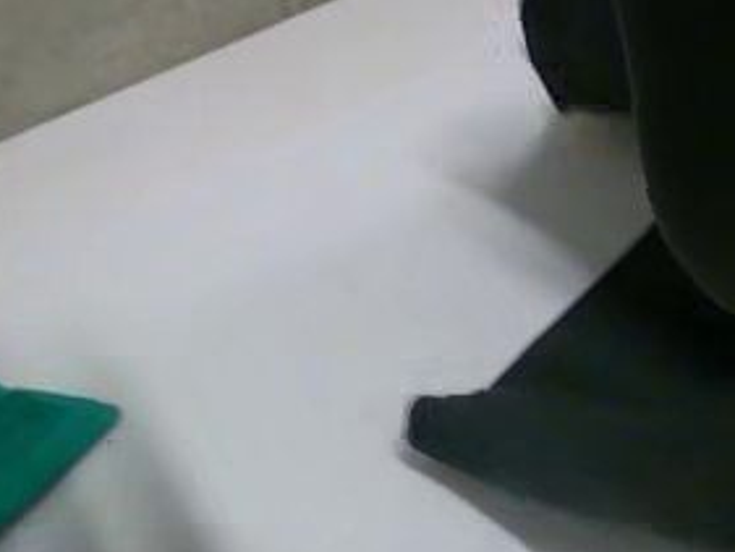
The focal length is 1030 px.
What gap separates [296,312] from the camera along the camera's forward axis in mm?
361

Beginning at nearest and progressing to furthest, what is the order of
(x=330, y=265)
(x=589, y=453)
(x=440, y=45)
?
(x=589, y=453), (x=330, y=265), (x=440, y=45)

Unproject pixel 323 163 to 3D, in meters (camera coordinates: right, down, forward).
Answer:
(-0.020, -0.051, 0.462)

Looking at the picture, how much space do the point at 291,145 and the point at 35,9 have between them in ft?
0.75

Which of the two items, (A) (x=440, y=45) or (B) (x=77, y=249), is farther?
(A) (x=440, y=45)

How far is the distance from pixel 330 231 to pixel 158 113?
0.718 feet

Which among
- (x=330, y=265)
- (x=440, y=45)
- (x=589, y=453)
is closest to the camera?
(x=589, y=453)

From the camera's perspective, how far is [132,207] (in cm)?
47.2

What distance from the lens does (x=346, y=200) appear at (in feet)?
1.40

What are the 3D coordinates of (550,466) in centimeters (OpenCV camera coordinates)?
(4.2, 4.5, 26.2)

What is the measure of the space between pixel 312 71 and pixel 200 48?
0.13 meters

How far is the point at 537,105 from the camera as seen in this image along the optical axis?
45.8 centimetres

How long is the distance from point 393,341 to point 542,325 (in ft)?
0.15

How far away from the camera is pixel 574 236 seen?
36.1cm

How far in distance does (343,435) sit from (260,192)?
6.86 inches

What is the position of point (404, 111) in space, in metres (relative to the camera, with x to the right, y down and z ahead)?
(0.017, -0.078, 0.488)

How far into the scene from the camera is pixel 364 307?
35.5cm

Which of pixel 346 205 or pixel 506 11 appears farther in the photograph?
pixel 506 11

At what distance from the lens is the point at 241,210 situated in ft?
1.44

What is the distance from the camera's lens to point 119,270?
1.374 ft

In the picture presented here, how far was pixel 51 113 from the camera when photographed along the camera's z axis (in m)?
0.63

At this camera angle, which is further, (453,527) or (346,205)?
(346,205)

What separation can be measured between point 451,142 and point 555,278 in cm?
12.1
